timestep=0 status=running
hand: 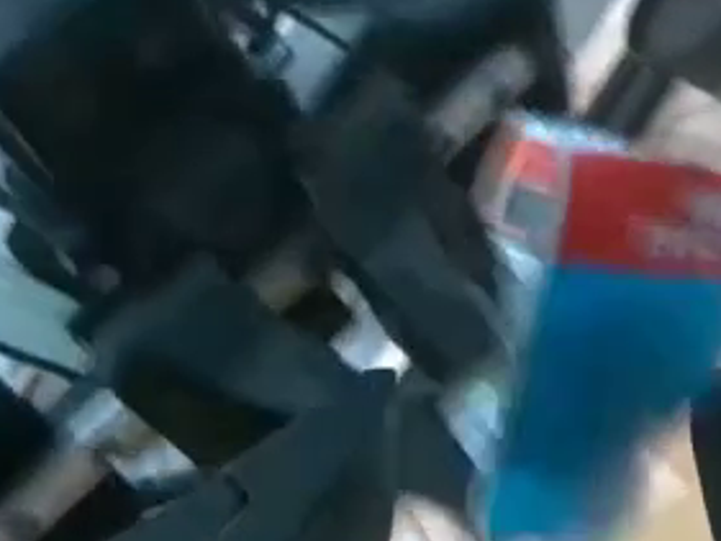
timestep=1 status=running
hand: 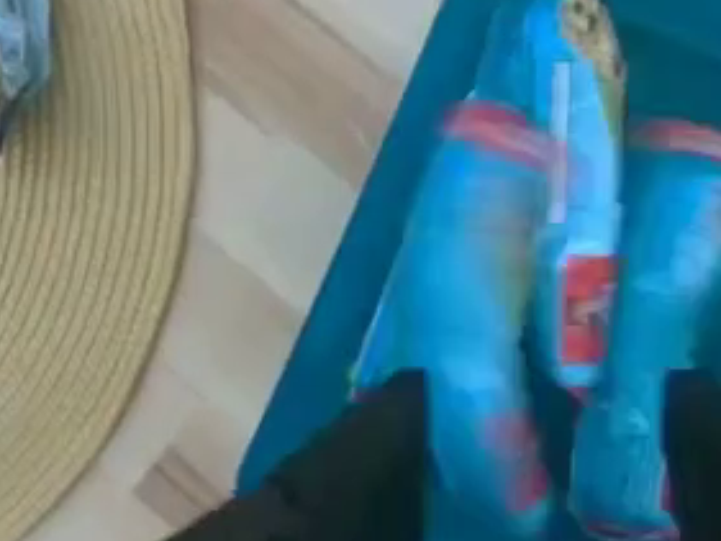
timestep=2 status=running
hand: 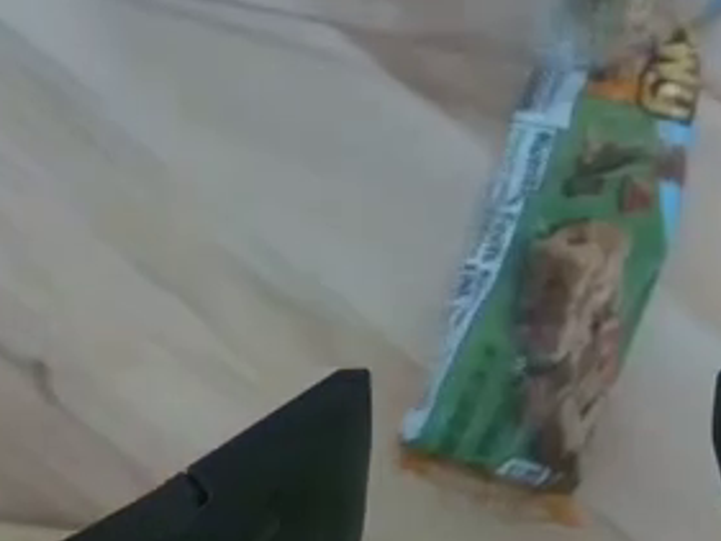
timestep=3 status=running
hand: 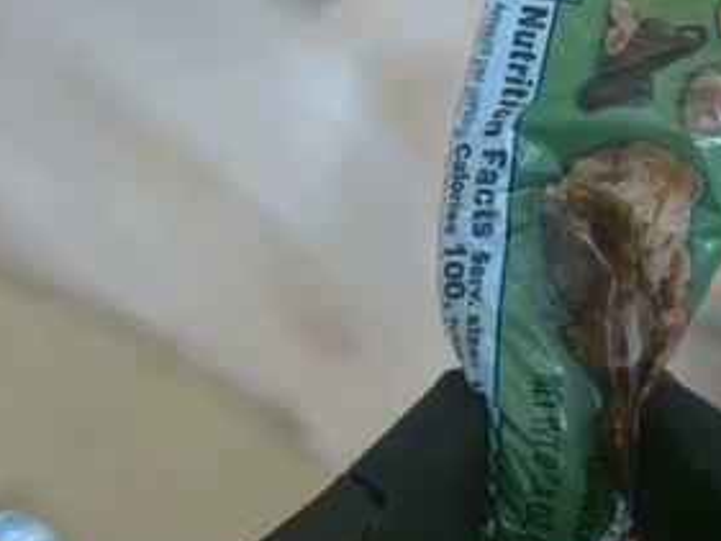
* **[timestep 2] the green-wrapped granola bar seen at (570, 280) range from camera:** 155 mm
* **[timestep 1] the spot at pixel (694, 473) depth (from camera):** 90 mm
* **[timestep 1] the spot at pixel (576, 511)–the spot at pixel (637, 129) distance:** 115 mm
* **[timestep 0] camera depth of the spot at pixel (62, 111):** 159 mm
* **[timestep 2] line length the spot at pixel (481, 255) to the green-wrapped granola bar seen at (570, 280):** 20 mm
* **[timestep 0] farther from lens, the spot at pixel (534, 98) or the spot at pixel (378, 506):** The spot at pixel (534, 98)
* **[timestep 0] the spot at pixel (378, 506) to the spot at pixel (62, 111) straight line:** 102 mm
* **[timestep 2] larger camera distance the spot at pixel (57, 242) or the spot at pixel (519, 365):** The spot at pixel (57, 242)
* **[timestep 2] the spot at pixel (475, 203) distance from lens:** 174 mm
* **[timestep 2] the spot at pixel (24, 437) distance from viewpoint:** 187 mm
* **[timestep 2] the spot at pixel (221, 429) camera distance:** 180 mm
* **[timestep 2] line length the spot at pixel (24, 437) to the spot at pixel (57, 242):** 42 mm
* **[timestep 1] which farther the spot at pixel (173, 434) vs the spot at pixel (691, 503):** The spot at pixel (173, 434)
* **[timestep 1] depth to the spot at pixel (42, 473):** 304 mm
